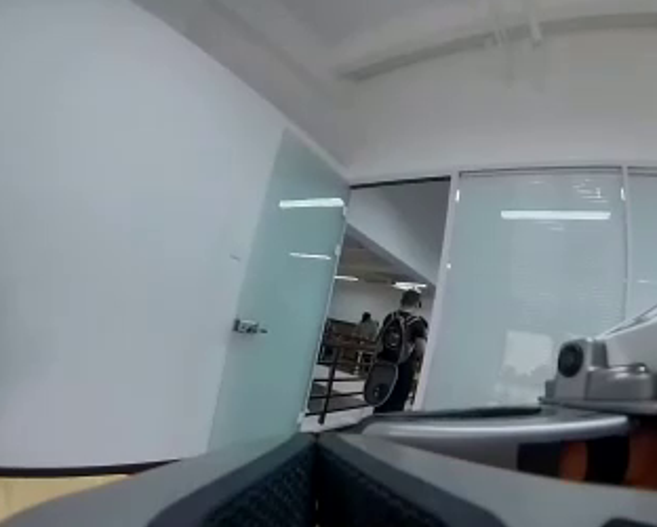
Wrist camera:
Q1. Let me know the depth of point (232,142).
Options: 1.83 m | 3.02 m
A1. 1.83 m

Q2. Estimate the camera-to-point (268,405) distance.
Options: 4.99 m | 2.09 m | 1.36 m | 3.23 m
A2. 2.09 m

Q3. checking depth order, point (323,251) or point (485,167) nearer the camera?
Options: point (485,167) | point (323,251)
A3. point (485,167)

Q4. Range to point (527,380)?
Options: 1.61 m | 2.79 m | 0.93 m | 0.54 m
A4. 1.61 m

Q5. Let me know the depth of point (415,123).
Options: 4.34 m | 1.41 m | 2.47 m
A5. 2.47 m

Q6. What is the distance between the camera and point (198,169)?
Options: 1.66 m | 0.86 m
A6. 1.66 m

